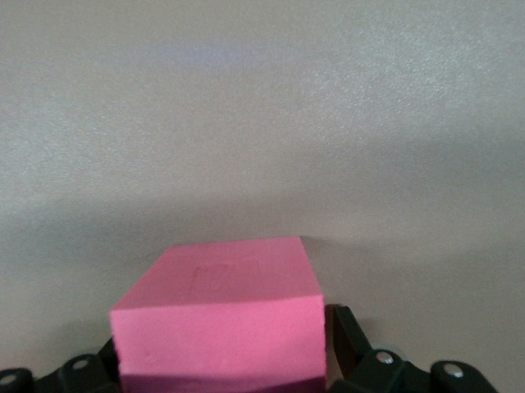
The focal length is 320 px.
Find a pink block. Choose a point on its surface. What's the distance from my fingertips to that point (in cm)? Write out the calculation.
Where the fingertips would meet: pixel (243, 313), depth ≈ 16.4 cm
Pink block: pixel (223, 317), depth ≈ 9.2 cm
Ahead = object depth - fingertip depth = 9.2 - 16.4 = -7.2 cm
Right of the fingertips ≈ -0.1 cm
Down from the fingertips ≈ -2.5 cm
Straight-line distance = √(ahead² + right² + down²) = √((-7.2)² + (-0.1)² + (-2.5)²) = 7.6 cm
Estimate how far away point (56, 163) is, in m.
0.142
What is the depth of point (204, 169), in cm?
14.1
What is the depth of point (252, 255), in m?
0.127
